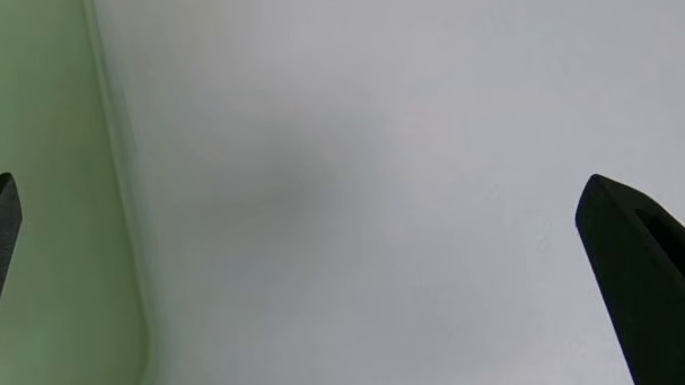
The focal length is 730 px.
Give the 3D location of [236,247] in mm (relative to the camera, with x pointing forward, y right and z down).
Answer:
(311, -46, 24)

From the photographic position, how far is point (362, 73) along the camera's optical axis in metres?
0.317

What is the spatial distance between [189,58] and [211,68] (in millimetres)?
11

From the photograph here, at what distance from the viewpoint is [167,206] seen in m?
0.314

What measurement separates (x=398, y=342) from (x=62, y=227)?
15.5 cm

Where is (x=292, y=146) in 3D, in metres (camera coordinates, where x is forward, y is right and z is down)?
(0.315, -0.022, -0.020)

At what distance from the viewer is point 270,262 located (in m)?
0.310

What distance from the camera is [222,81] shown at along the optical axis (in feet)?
1.046

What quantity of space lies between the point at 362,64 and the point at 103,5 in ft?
0.396

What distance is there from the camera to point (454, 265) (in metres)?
0.307

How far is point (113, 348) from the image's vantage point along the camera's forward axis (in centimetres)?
30.8

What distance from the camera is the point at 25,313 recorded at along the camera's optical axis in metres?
0.311

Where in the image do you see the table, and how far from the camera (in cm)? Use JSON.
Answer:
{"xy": [406, 103], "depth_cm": 31.5}

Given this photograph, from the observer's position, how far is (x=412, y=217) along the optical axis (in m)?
0.310

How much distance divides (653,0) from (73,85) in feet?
0.800
